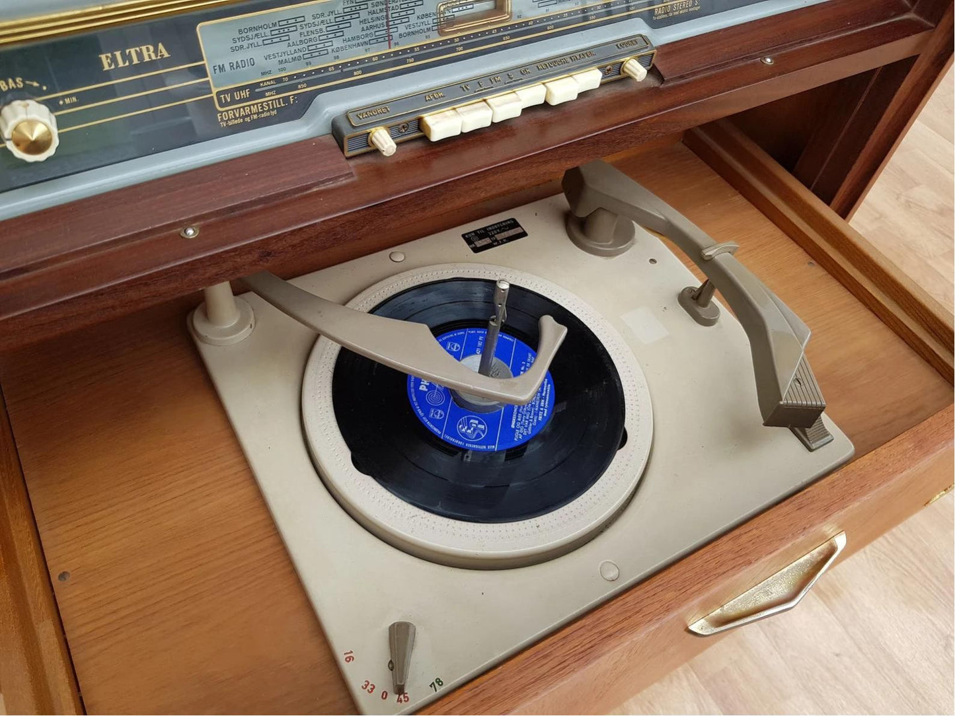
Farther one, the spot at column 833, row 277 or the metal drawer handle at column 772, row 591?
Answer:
spot at column 833, row 277
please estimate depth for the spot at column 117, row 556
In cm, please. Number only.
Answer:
61.6
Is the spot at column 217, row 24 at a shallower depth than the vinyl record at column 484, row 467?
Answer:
Yes
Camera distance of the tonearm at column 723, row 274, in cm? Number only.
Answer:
69.9
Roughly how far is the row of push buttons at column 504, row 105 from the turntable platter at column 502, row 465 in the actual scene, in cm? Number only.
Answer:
20.6
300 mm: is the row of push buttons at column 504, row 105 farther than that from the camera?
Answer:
Yes
